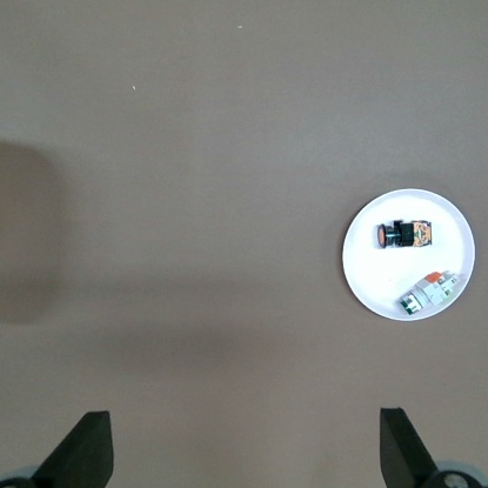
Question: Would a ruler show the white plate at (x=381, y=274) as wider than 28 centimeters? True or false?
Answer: False

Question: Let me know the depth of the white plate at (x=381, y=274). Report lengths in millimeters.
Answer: 649 millimeters

